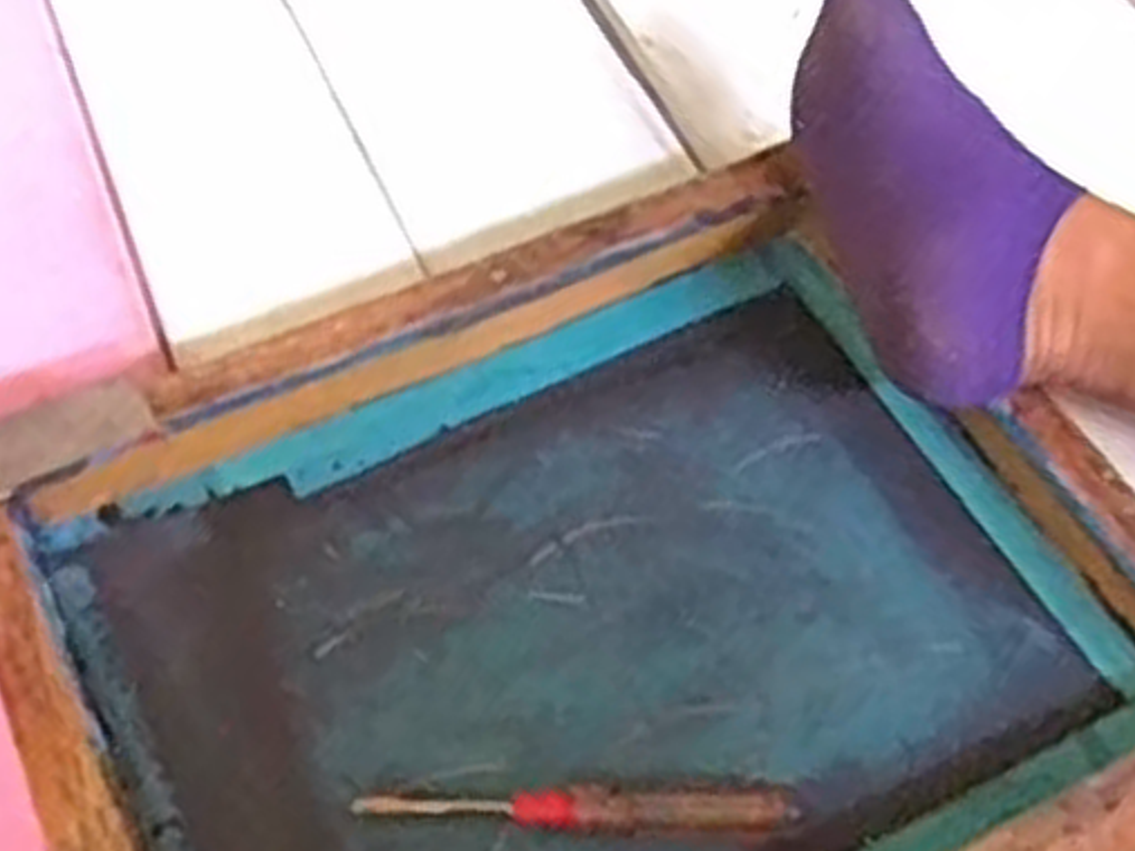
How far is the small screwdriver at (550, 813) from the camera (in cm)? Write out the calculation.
Edges: (357, 816), (798, 808)
Actual span across the view ≈ 16.9 cm
Span in the image = sqrt((798 - 357)^2 + (816 - 808)^2) = 441 px
Focal length ≈ 1590 px
Distance from the camera = focal length * actual span / span in the image = 1590 * 16.9 / 441 = 60.9 cm
